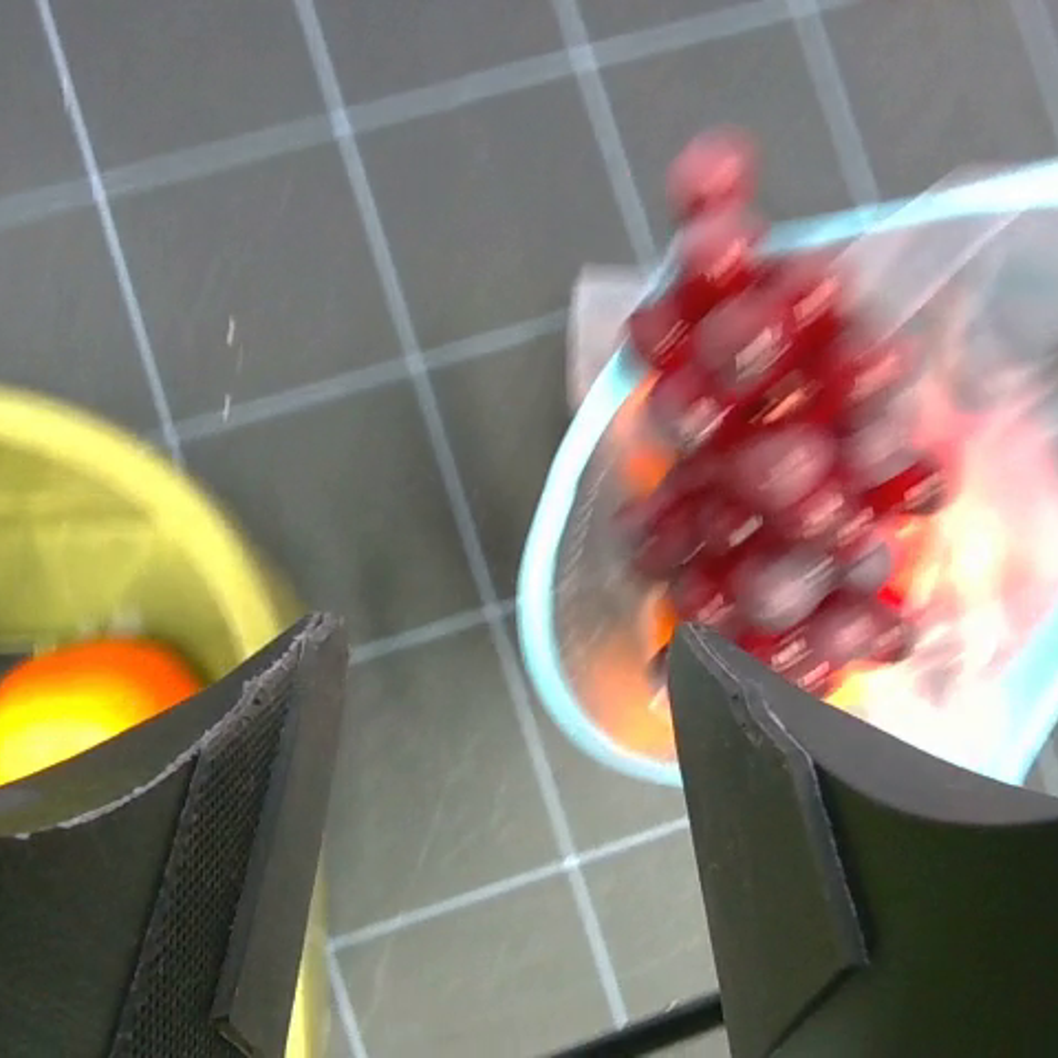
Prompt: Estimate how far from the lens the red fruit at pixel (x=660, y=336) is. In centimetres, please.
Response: 19.1 cm

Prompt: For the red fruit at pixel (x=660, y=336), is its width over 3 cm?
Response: no

